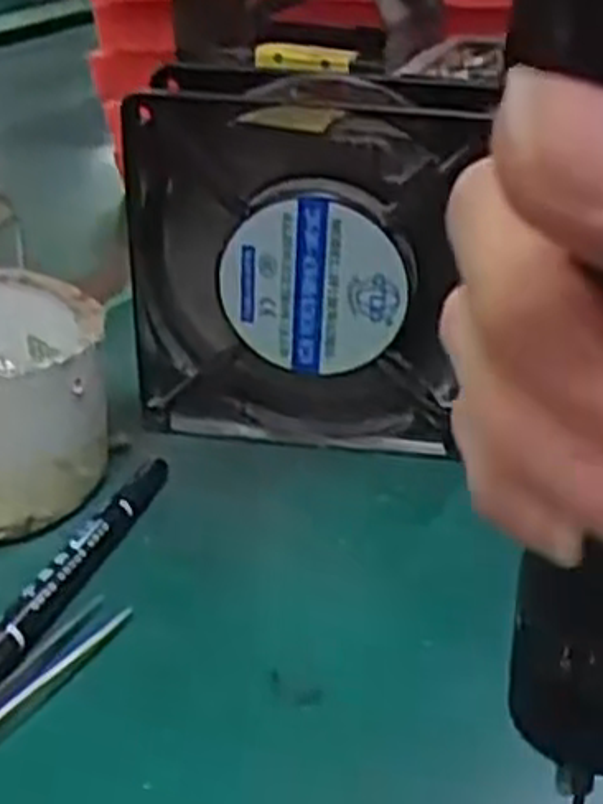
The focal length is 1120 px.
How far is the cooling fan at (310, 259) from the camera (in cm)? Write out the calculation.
Endpoints: (310, 73), (310, 447)
Physical span ≈ 12.3 cm
Span in pixels = 447 - 73 = 374 px
Distance = focal length × physical span / span in pixels = 1120 × 12.3 / 374 = 36.8 cm
